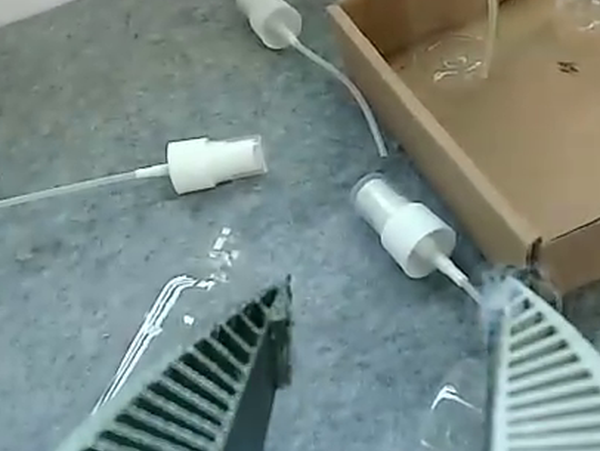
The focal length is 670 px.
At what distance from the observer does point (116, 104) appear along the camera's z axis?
1.128ft

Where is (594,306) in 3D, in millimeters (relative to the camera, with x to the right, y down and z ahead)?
(98, 27, 222)

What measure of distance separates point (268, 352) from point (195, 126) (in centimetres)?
21.6

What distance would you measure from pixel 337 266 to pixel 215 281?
49 millimetres

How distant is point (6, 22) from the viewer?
0.421 metres

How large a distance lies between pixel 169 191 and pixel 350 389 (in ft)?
0.417

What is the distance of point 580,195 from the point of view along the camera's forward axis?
24.6cm

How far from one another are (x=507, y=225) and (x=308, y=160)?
11.1 centimetres

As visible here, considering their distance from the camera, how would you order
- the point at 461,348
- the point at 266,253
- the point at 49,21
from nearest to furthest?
1. the point at 461,348
2. the point at 266,253
3. the point at 49,21

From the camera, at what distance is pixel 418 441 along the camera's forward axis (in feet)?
0.690

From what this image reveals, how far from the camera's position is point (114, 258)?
28.3 cm

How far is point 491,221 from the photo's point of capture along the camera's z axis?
21.3cm

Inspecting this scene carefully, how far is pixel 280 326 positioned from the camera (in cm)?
12.4

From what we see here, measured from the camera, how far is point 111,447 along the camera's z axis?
90 mm

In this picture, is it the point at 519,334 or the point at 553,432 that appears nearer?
the point at 553,432

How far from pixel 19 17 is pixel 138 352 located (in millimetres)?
271

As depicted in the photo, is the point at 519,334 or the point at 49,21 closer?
the point at 519,334

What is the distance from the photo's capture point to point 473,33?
310 millimetres

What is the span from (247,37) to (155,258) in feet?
0.456

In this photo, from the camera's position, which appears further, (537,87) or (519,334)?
(537,87)

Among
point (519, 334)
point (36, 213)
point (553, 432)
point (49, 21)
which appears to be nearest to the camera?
point (553, 432)

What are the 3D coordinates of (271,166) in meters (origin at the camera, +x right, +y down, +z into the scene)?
(-0.013, -0.026, 0.294)

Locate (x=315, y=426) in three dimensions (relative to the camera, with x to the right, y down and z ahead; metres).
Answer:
(0.005, 0.066, 0.221)
